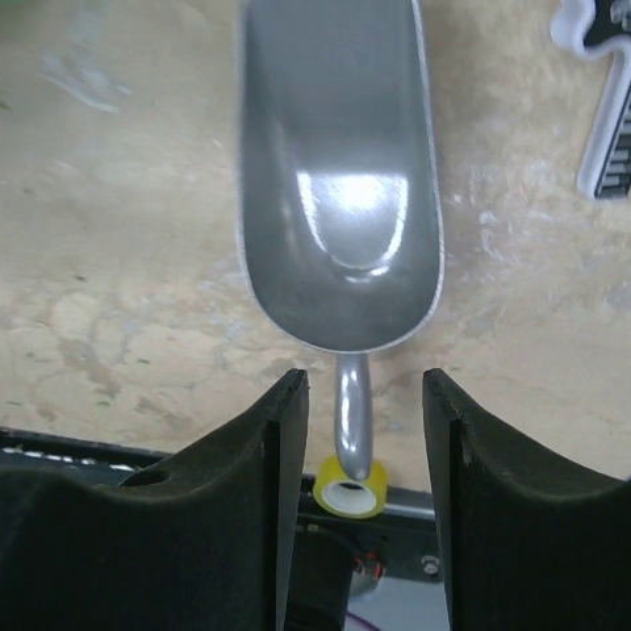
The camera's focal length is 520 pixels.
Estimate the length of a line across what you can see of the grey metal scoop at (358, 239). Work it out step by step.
True span ≈ 7.8 cm
Edges: (239, 239), (441, 239)
Span in the image = 441 - 239 = 202 px
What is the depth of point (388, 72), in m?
0.177
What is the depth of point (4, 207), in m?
0.254
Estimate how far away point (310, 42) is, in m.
0.169
